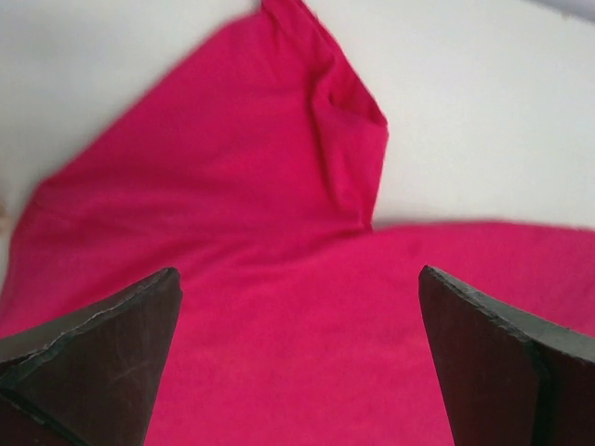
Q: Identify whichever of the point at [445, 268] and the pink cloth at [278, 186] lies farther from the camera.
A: The point at [445, 268]
